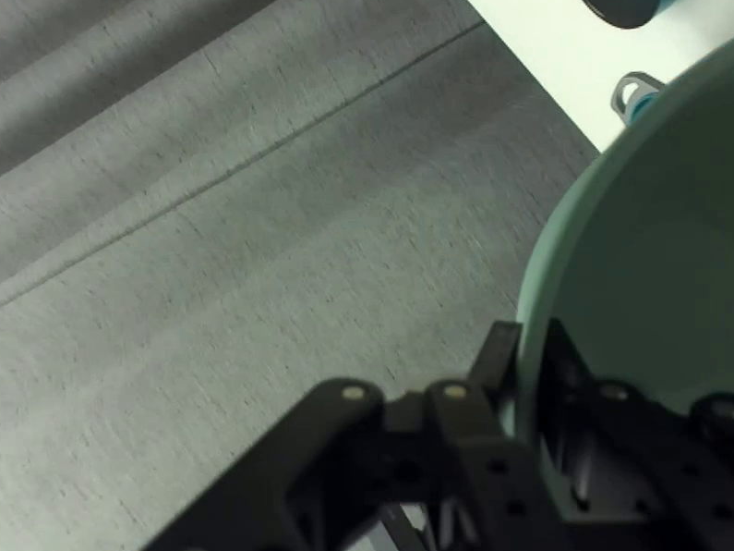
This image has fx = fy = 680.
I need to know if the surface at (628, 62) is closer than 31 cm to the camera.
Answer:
no
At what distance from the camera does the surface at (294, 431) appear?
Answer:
11.4 cm
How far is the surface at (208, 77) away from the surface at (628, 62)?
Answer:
64.3 cm
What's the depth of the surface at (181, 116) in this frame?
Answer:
100.5 cm
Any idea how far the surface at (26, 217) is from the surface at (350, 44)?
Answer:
53.4 cm
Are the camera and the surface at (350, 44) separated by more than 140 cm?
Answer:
no
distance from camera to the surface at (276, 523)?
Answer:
9.2 cm
